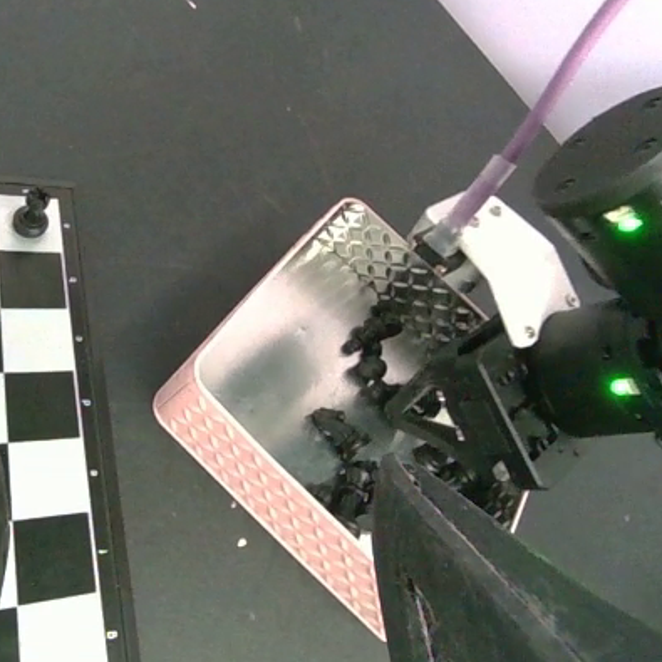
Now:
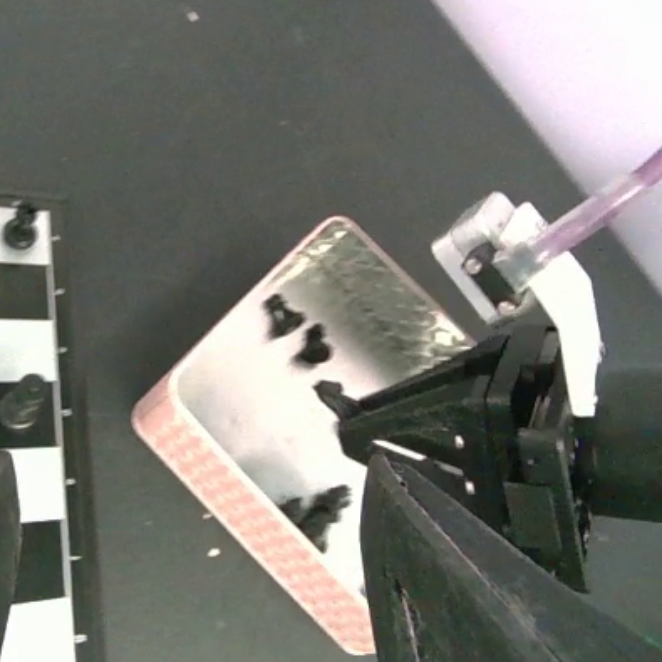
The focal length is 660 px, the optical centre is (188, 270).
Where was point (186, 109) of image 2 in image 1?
[191, 96]
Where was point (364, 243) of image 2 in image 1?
[377, 225]
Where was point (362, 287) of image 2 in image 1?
[378, 270]
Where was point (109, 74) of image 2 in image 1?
[112, 62]
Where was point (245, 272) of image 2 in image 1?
[260, 256]
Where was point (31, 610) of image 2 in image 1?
[60, 607]
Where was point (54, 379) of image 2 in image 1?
[72, 369]
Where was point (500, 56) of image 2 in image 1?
[495, 41]
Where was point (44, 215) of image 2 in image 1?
[54, 202]
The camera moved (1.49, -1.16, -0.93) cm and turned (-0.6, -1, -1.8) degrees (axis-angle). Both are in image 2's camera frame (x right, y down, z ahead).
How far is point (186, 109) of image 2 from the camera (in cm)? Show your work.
Match in image 1: (191, 96)
Lens distortion: small
Corrected for the turn = (191, 96) rotated by (0.6, 1, 1.8) degrees = (208, 89)
Parallax in x = 208 - 186 = 22 px
Pixels from centre = 208 - 188 = 20 px
Depth = (focal length · move right - pixels from centre · move ahead) / parallax = (660 · 1.49 - 20 · (-0.93)) / 22 = (983.4 - (-18.6)) / 22 = 1002 / 22 = 45.5 cm
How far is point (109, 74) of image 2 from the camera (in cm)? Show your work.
Match in image 1: (112, 62)
Lens distortion: small
Corrected for the turn = (112, 62) rotated by (0.6, 1, 1.8) degrees = (130, 53)
Parallax in x = 130 - 109 = 21 px
Pixels from centre = 130 - 188 = -58 px
Depth = (focal length · move right - pixels from centre · move ahead) / parallax = (660 · 1.49 - (-58) · (-0.93)) / 21 = (983.4 - 53.94) / 21 = 929.46 / 21 = 44.3 cm
